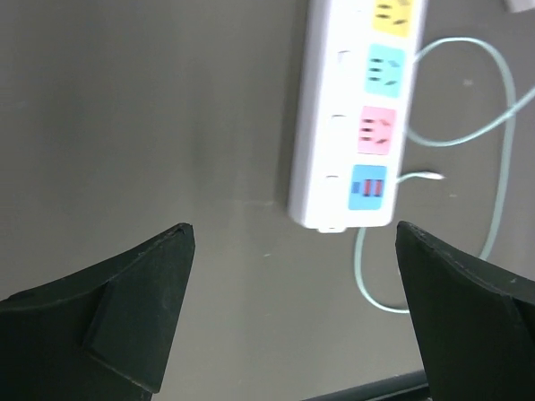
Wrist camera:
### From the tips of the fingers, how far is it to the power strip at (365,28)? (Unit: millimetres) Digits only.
158

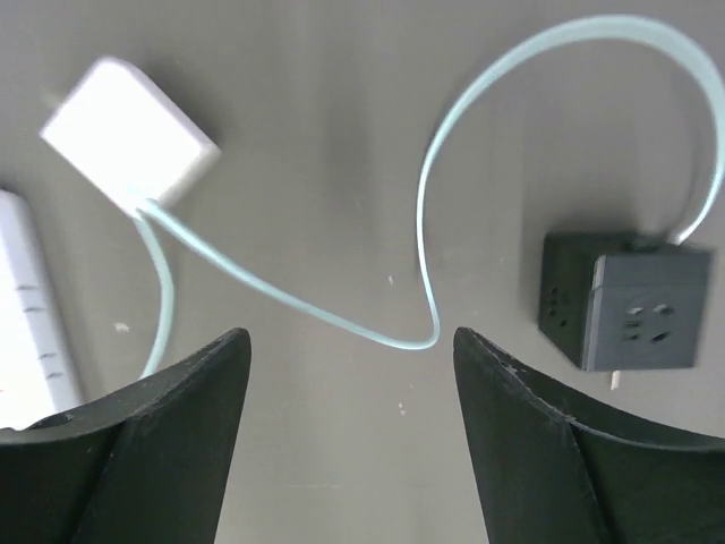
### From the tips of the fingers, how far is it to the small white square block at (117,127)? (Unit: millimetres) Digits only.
156

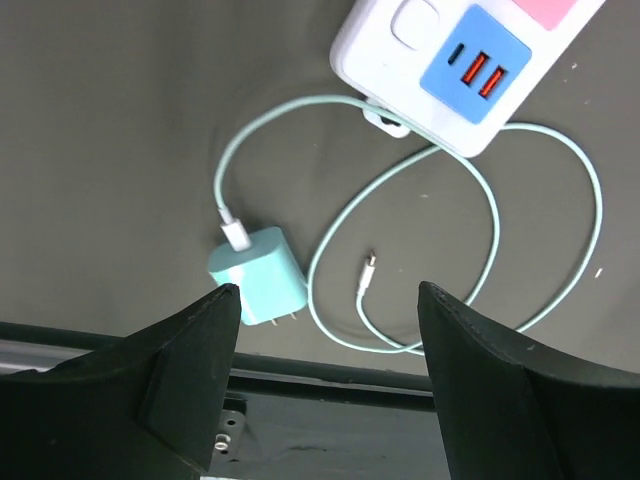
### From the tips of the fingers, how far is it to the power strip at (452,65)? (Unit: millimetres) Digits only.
100

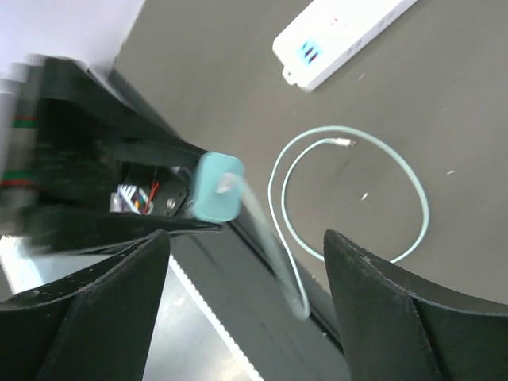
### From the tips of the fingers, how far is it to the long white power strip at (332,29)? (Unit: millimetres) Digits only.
314

